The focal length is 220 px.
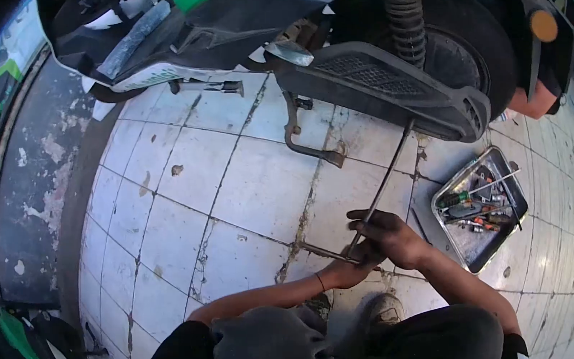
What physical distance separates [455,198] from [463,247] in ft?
0.526

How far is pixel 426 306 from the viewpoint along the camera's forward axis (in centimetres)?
46.5

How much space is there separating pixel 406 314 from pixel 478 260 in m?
0.283

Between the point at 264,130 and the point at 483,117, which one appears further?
the point at 264,130

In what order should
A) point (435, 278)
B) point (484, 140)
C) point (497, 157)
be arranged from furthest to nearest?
point (484, 140), point (497, 157), point (435, 278)

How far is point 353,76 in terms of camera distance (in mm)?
332

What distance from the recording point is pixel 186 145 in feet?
2.661

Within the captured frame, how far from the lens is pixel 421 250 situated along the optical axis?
278 mm

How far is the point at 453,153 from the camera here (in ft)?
1.899

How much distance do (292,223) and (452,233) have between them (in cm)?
50.1

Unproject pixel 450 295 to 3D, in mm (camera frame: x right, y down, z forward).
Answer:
(258, 184, 243)

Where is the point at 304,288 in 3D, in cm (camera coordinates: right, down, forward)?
(2.9, 19.5, 36.3)

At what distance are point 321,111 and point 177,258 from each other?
0.721 meters

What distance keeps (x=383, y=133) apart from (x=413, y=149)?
0.108m

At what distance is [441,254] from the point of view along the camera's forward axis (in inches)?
10.35

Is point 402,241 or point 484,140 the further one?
point 484,140

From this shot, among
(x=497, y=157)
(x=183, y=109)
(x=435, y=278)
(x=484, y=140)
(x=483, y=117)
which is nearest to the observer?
(x=435, y=278)

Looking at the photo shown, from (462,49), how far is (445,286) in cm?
43.7

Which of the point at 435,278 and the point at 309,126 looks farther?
the point at 309,126

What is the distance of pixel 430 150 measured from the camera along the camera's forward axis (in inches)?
23.82

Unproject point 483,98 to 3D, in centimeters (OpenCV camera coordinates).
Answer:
(35.4, -15.6, 26.1)

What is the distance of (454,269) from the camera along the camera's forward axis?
9.64 inches

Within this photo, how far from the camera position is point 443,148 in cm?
59.5
